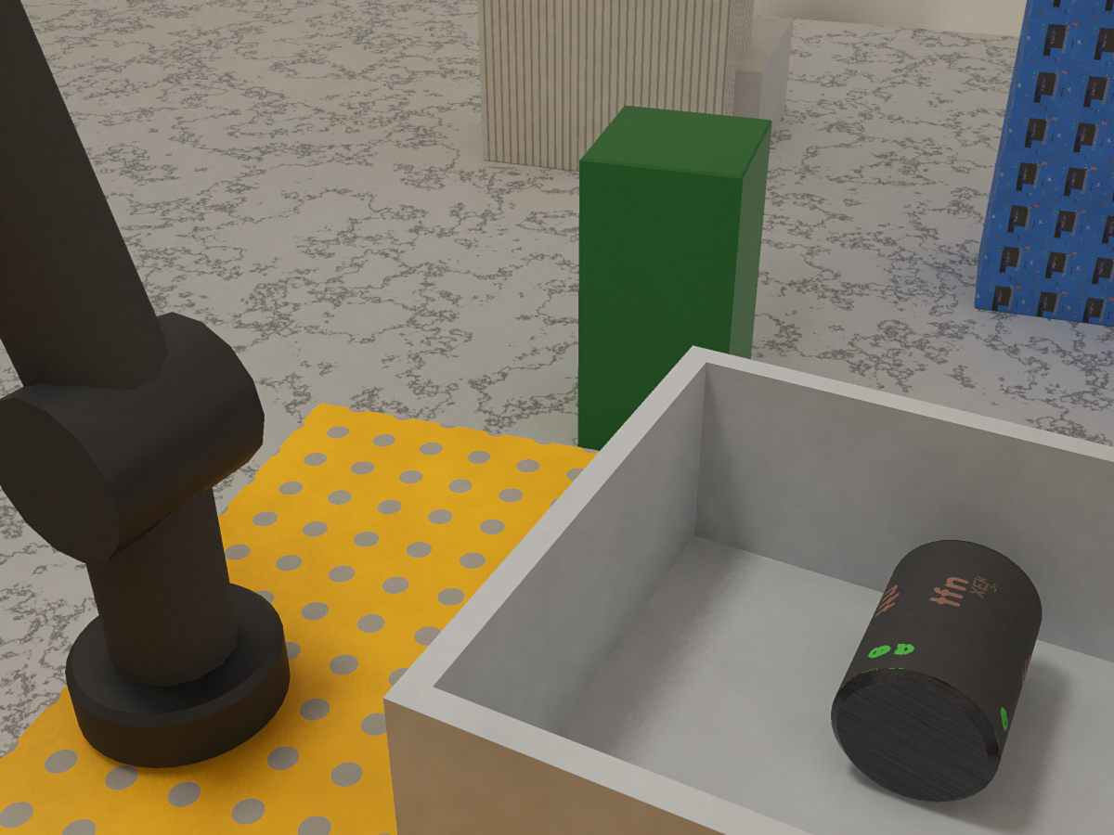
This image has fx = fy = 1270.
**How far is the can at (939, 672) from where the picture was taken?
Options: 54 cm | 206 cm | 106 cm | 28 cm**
54 cm

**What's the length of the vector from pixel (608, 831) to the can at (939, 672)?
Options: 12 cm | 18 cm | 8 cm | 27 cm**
18 cm

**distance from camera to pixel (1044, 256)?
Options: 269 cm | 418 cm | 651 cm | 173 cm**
269 cm

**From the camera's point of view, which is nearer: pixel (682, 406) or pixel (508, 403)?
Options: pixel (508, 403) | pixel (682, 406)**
pixel (682, 406)

